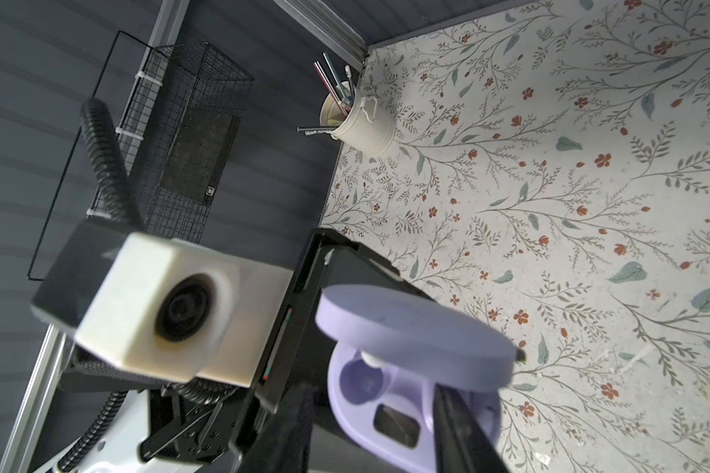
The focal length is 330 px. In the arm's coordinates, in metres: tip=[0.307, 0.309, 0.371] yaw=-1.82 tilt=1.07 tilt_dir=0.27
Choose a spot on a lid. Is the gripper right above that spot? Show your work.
Lid: at (410, 331)
Where the gripper would land: (405, 400)
Offset right in the image ≈ 0.020 m
Offset up in the image ≈ 0.016 m
Image right, in the arm's axes = (cos(yaw), sin(yaw)) = (cos(-1.82), sin(-1.82)) = (-0.247, -0.969)
Image up, in the arm's axes = (-sin(yaw), cos(yaw)) = (0.969, -0.247)
Move = offset right × image right + offset up × image up = 0.020 × (-0.247, -0.969) + 0.016 × (0.969, -0.247) = (0.011, -0.023) m
New position = tip + move = (0.307, 0.309) + (0.011, -0.023) = (0.318, 0.286) m
Distance to move = √(0.011² + (-0.023)²) = 0.025 m
Lined up (within 0.02 m)? 0.025 ≥ 0.02, so no
